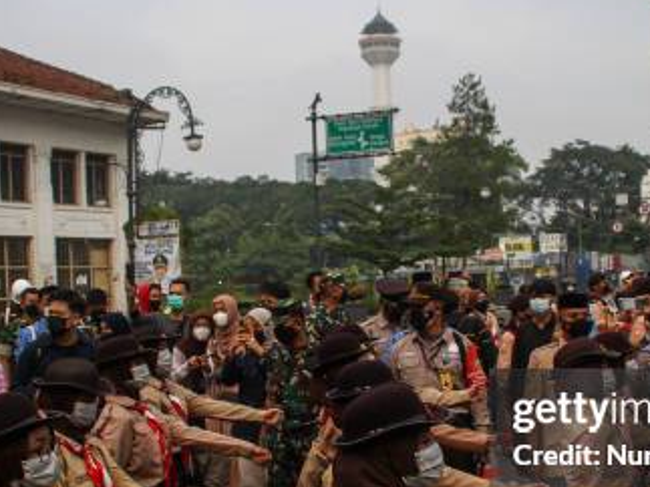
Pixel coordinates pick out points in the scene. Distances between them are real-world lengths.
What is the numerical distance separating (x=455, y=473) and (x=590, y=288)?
7677 millimetres

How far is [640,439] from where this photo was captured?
14.9 ft

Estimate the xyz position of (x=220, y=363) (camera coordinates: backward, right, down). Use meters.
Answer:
(-9.01, -0.92, 1.05)

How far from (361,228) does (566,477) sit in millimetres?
32732

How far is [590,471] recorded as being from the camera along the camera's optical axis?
482 cm

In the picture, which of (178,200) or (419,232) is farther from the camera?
(178,200)

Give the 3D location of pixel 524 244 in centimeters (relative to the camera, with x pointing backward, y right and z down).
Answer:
(-3538, 693, 3)

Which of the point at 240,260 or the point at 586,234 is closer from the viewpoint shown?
the point at 240,260

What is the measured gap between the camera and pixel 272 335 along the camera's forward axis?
8500 mm

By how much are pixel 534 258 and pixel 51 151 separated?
27.9 metres

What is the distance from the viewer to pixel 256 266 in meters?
49.0

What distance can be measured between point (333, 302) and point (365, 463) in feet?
18.9

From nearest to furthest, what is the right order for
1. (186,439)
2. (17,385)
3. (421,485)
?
(421,485), (186,439), (17,385)

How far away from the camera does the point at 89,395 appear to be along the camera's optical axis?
4888mm

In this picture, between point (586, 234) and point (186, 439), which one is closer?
point (186, 439)

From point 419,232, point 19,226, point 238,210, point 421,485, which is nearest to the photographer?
point 421,485

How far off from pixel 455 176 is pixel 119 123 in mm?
22234

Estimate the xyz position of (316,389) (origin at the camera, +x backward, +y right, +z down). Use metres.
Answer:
(-6.01, -0.05, 0.86)

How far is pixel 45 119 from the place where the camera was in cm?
3011

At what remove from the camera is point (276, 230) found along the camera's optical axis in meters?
55.9

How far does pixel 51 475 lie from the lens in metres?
3.66

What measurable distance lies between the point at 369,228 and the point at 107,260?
32.4 ft

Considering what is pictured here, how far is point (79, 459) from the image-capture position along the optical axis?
182 inches
